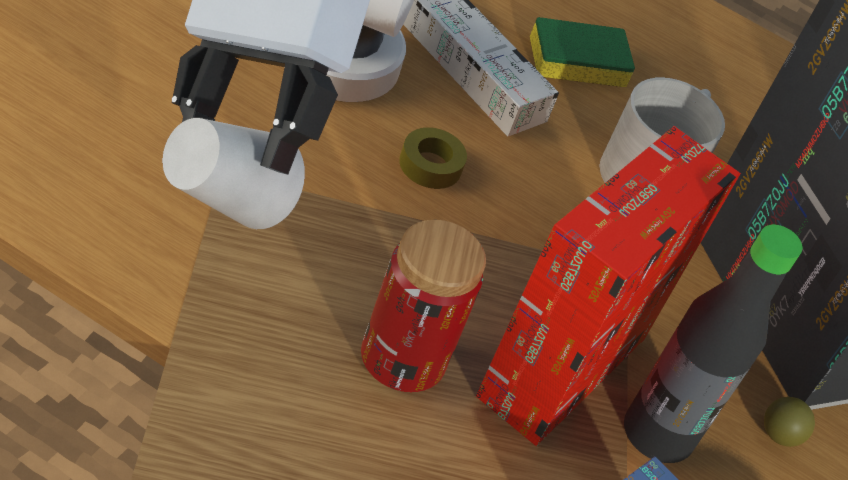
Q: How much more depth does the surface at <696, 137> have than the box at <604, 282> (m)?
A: 0.36
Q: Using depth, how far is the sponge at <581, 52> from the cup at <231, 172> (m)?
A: 0.52
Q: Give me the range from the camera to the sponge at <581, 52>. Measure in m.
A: 1.38
